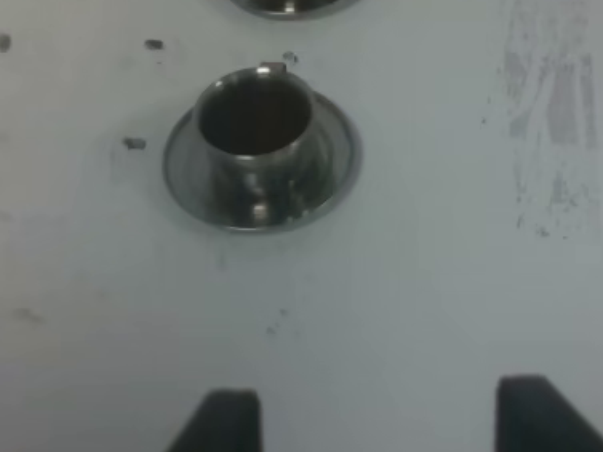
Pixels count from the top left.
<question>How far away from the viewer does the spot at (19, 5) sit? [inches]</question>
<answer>approximately 22.4 inches</answer>
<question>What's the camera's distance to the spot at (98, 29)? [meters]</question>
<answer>approximately 0.552 meters</answer>
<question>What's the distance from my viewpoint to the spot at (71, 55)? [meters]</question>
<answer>approximately 0.541 meters</answer>
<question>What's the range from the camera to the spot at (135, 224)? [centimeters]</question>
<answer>approximately 46.5 centimeters</answer>
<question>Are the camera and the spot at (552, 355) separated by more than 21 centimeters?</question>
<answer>yep</answer>
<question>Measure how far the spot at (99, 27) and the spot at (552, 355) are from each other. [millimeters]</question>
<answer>approximately 315 millimeters</answer>
